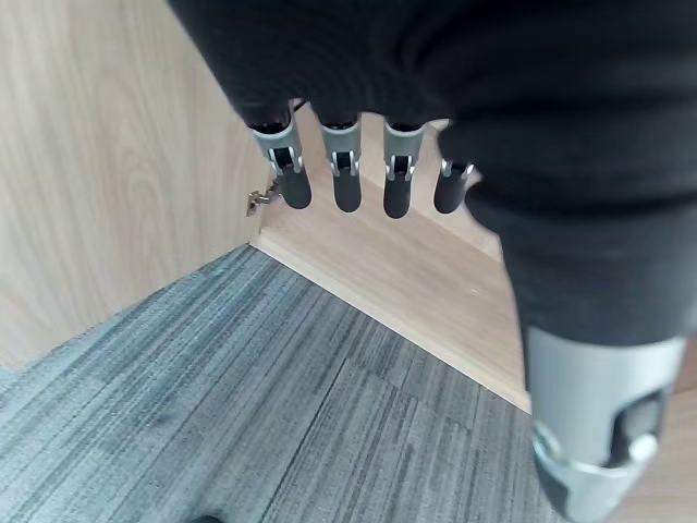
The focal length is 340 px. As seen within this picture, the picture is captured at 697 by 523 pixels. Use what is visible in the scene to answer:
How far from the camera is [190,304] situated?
1.654 ft

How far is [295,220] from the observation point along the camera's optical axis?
61.2 cm

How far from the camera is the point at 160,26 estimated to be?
266 millimetres

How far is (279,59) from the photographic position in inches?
2.61

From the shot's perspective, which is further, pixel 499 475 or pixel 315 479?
pixel 499 475

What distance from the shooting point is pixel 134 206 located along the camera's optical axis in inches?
13.74

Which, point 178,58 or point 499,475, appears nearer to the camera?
point 178,58

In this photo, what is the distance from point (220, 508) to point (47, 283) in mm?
297

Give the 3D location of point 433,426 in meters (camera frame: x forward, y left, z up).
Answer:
(0.528, -0.121, -0.227)

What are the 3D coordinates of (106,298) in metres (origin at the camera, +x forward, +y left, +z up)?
(0.398, 0.291, -0.021)

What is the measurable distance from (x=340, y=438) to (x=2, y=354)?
38.6 centimetres

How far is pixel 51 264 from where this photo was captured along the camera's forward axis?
314 millimetres

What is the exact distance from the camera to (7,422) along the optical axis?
365 millimetres

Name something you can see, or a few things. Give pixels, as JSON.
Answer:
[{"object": "carpet floor", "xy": [218, 414]}]

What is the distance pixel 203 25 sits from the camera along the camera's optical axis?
0.062 m

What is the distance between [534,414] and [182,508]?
1.440 feet

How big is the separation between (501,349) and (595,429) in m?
0.605

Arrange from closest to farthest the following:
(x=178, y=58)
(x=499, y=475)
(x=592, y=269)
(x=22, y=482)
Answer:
(x=592, y=269) < (x=178, y=58) < (x=22, y=482) < (x=499, y=475)
